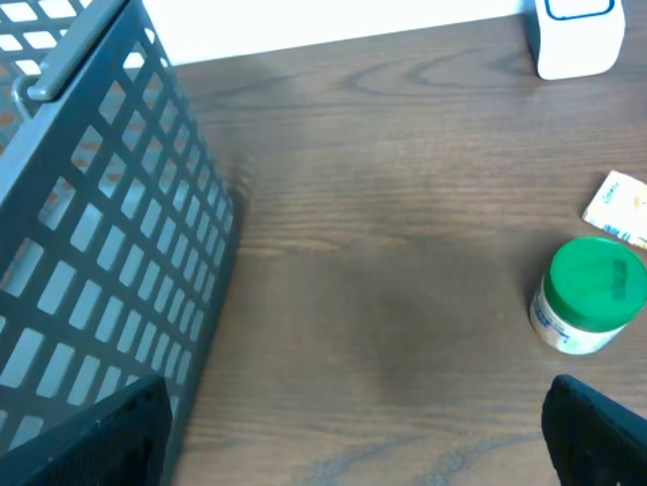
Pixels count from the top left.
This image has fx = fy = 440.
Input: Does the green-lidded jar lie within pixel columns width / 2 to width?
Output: yes
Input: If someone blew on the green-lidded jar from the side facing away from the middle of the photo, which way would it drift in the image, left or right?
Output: left
